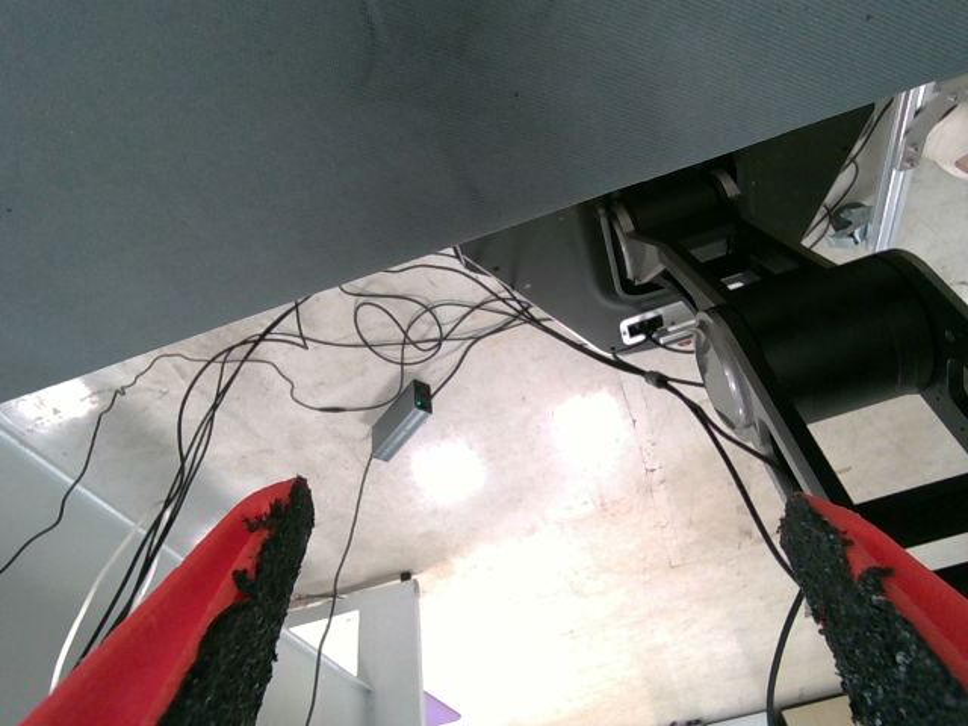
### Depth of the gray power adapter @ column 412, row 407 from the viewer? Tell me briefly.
Looks like 139.0 centimetres.

